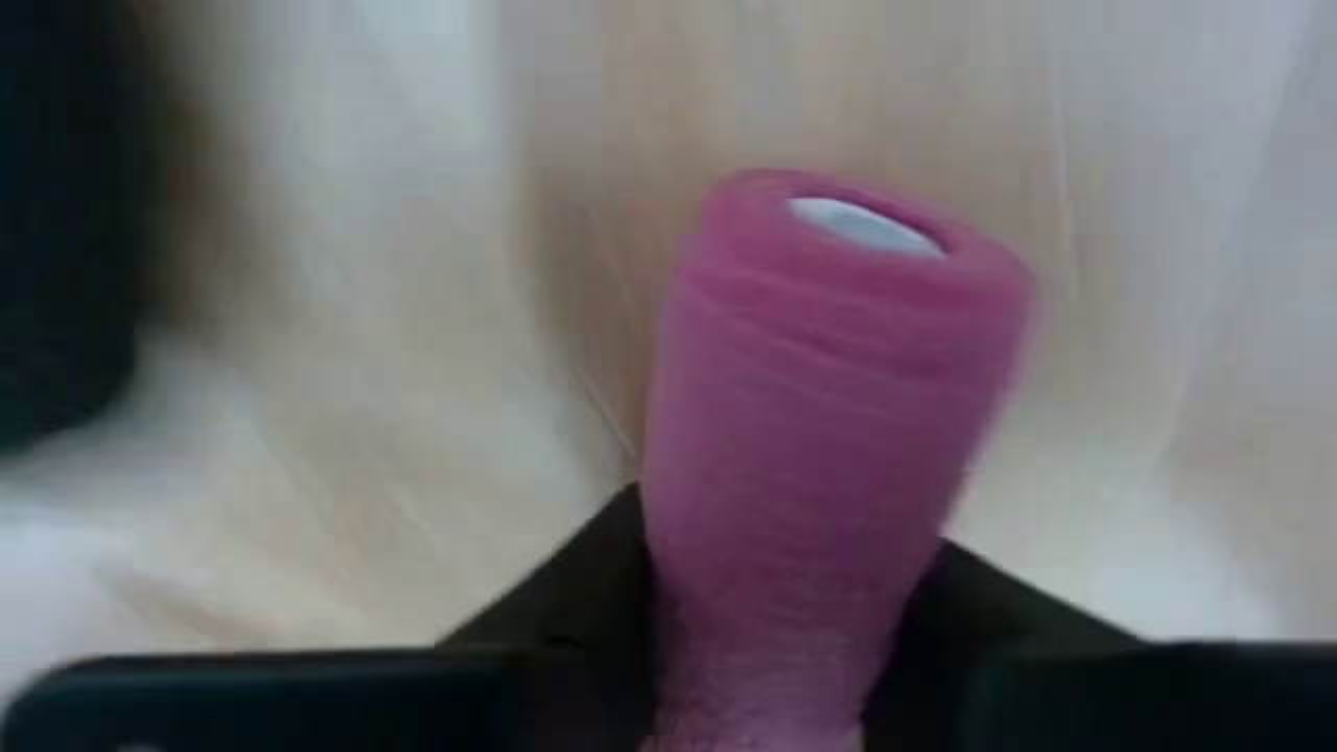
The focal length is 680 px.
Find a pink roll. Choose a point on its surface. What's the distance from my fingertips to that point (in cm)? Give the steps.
Where the fingertips would meet: at (736, 501), depth ≈ 11.0 cm
Pink roll: at (842, 341), depth ≈ 6.8 cm
Forward = object depth - fingertip depth = 6.8 - 11.0 = -4.2 cm
Right of the fingertips ≈ 0.7 cm
Down from the fingertips ≈ -2.3 cm
Distance = √(forward² + right² + down²) = √((-4.2)² + 0.7² + (-2.3)²) = 4.8 cm
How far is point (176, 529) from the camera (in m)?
0.12
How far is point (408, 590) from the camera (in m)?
0.13
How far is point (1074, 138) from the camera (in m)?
0.09
